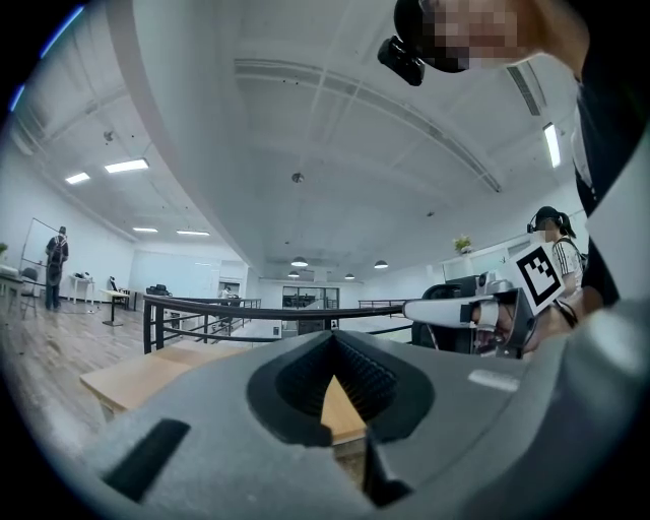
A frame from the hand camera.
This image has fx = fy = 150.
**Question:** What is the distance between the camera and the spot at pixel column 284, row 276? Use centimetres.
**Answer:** I'd estimate 696.6 cm.

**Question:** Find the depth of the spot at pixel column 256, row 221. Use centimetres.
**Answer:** Somewhere near 392.7 cm.

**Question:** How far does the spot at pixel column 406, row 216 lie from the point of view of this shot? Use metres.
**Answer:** It's roughly 4.007 m from the lens.

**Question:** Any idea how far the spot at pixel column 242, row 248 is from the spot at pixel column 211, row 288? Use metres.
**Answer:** Straight line: 2.298 m.

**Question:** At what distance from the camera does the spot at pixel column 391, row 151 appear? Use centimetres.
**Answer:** 234.5 cm from the camera.

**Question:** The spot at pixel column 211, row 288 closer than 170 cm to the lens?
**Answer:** No.

